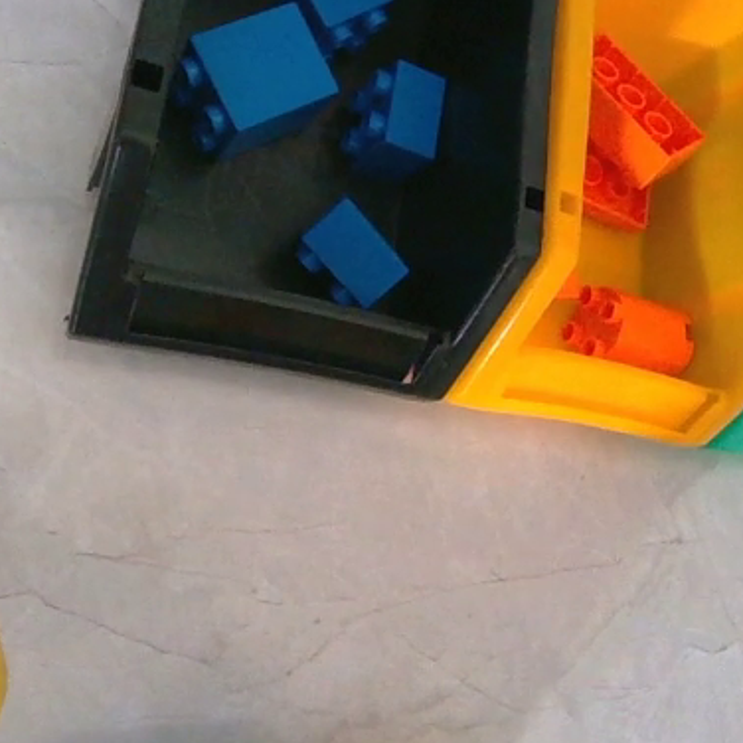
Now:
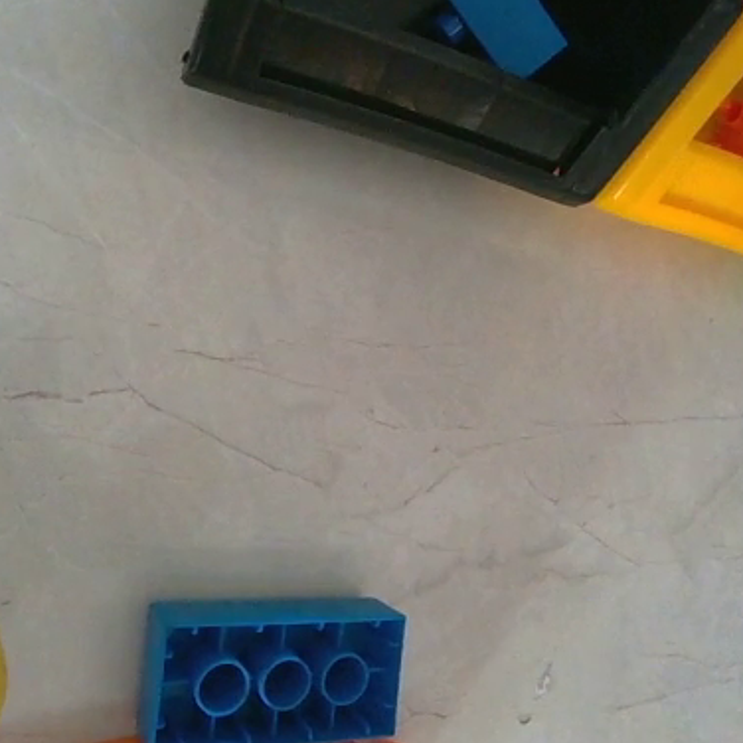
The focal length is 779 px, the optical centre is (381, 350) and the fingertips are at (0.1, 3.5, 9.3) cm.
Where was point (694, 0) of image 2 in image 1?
[500, 246]
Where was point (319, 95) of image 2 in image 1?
[183, 341]
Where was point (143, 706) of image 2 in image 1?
out of view
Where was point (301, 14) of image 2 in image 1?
[157, 282]
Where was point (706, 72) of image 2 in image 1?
[520, 297]
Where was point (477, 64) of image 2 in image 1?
[319, 304]
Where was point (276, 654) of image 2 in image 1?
out of view
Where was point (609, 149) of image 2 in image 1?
[447, 361]
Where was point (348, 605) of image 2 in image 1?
out of view
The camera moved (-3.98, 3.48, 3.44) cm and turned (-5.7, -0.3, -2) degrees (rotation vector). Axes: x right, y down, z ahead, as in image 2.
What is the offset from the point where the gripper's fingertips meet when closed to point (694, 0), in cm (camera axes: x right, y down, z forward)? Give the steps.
In image 1: (500, 246)
Lens distortion: small
Corrected for the turn = (500, 246) rotated by (5.7, 0.3, 2) degrees = (511, 170)
Disparity in x = 511 - 694 = -183 px
Pixels from centre = 511 - 381 = 130 px
Depth = (focal length * move right - pixels from centre * move ahead) / disparity = (779 * (-3.98) - 130 * 3.44) / (-183) = (-3100.42 - 447.2) / (-183) = -3547.62 / (-183) = 19.4 cm
Right of the camera = (x - centre x) * depth / focal length = (694 - 381) * 19.4 / 779 = 7.8 cm
Down from the camera = (y - centre y) * depth / focal length = (0 - 350) * 19.4 / 779 = -8.7 cm
Offset = (right, down, depth) - fingertips = (7.8, -8.7, 19.4) - (0.1, 3.5, 9.3) = (7.7, -12.2, 10.1) cm
Would closing now pinch that exact spot? no
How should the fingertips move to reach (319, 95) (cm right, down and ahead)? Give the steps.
In image 1: (183, 341)
Lens distortion: small
Corrected for the turn = (183, 341) rotated by (5.7, 0.3, 2) degrees = (188, 256)
Disparity in y = 256 - 95 = 161 px
Pixels from centre = 256 - 350 = -94 px
Depth = (focal length * move down - pixels from centre * move ahead) / disparity = (779 * 3.48 - (-94) * 3.44) / 161 = (2710.92 - (-323.36)) / 161 = 3034.28 / 161 = 18.8 cm
Right of the camera = (x - centre x) * depth / focal length = (319 - 381) * 18.8 / 779 = -1.5 cm
Down from the camera = (y - centre y) * depth / focal length = (95 - 350) * 18.8 / 779 = -6.2 cm
Offset = (right, down, depth) - fingertips = (-1.5, -6.2, 18.8) - (0.1, 3.5, 9.3) = (-1.6, -9.7, 9.5) cm
Would closing now pinch that exact spot? no
